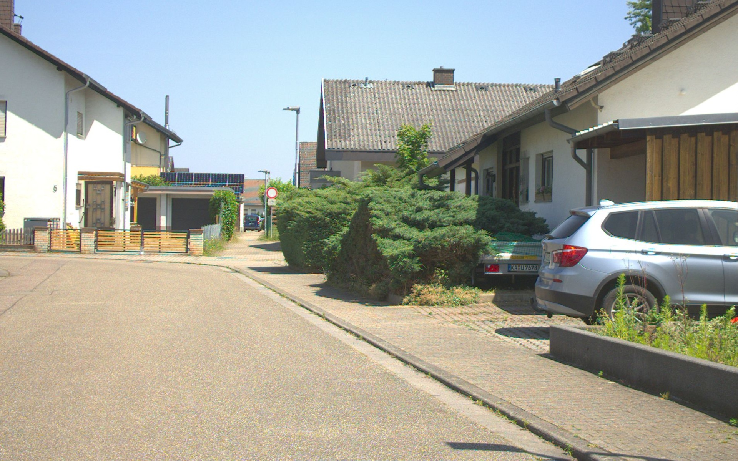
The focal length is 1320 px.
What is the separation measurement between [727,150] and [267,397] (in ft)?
33.2

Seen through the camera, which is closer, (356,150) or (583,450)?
(583,450)

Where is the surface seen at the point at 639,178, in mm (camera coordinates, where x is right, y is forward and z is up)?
(4595, 22184, 788)

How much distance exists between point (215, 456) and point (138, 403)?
2.40 meters

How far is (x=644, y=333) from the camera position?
13.2 meters

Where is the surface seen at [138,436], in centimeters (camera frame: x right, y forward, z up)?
(-154, 889, -141)

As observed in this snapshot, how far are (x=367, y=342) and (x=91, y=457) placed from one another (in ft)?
28.3

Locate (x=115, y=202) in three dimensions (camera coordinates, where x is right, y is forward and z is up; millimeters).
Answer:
(-10261, 53862, 940)

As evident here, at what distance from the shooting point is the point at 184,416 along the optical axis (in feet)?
32.2

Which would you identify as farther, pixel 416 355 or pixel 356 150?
pixel 356 150

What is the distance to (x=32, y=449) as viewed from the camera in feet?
27.5

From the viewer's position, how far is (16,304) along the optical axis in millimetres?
21508

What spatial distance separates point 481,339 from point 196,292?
10.0m

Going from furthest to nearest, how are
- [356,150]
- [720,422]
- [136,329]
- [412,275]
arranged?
[356,150] → [412,275] → [136,329] → [720,422]

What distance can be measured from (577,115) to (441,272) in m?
3.95

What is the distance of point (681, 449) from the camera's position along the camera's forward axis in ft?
29.3

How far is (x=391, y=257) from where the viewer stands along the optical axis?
79.2 ft

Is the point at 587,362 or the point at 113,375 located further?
the point at 587,362

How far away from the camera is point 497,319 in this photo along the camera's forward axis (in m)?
18.9

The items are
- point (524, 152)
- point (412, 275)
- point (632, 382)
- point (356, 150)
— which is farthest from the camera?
point (356, 150)

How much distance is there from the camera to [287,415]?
10.1m

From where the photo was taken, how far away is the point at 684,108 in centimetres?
2220

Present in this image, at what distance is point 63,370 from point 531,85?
4539 centimetres
